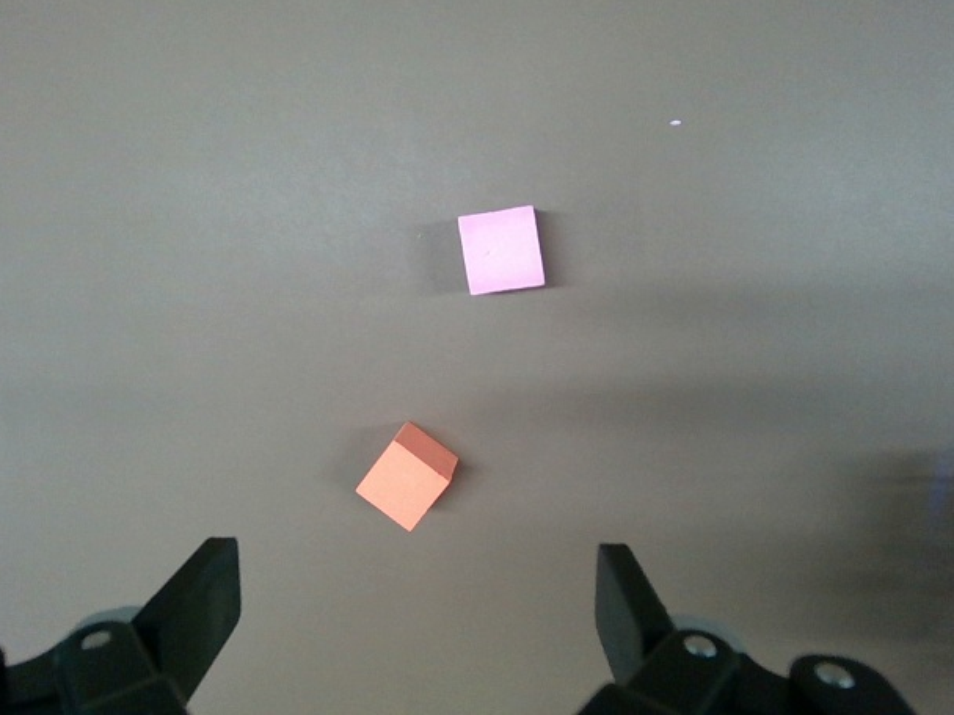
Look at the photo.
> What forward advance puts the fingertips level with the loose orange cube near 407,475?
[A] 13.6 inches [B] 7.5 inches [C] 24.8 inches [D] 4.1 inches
[A]
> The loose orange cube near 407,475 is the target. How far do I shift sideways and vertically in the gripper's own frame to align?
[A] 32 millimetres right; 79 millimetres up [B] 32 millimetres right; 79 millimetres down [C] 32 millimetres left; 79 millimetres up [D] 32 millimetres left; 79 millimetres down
[D]
